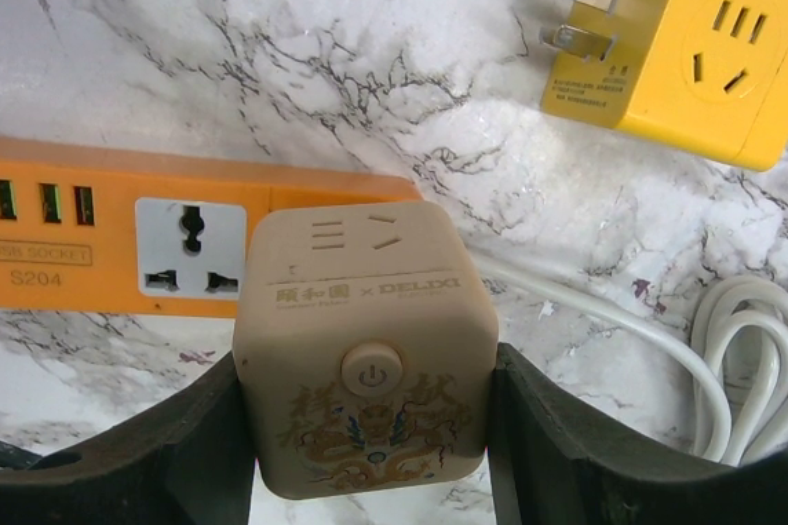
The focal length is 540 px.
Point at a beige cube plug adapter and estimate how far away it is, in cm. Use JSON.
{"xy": [367, 327], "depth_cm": 11.0}
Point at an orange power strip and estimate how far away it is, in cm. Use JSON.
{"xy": [73, 228], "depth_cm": 16.7}
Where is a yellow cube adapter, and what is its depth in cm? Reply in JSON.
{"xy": [697, 51], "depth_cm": 15.0}
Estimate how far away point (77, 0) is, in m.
0.171
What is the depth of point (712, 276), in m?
0.254
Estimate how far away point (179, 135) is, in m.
0.191
